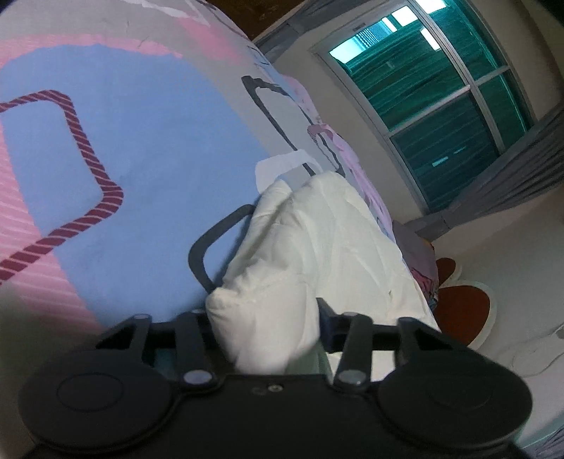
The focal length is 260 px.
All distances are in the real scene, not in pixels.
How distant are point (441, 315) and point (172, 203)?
6.310 feet

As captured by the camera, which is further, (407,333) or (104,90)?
(104,90)

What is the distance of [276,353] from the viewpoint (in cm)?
9.9

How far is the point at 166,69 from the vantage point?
20.0cm

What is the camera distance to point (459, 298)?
5.022ft

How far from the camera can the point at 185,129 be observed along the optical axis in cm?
19.0

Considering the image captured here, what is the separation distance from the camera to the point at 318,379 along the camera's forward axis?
6.1 centimetres

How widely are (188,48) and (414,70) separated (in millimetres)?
1989

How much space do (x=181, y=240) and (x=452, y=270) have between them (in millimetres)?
2226

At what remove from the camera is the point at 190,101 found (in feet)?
0.695

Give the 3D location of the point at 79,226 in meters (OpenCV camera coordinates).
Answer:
(-0.092, -0.006, 0.096)

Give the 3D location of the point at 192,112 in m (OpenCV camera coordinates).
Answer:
(-0.078, -0.113, 0.208)

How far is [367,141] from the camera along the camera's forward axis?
1.836 meters

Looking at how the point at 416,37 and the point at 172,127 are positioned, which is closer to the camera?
the point at 172,127

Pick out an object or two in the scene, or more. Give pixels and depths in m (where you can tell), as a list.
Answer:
- white garment (327, 240)
- patterned bed sheet (141, 141): 0.147 m
- window (440, 95)

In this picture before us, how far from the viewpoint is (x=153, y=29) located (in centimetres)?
20.5

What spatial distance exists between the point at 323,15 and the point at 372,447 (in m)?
2.062

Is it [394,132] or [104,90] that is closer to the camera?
[104,90]
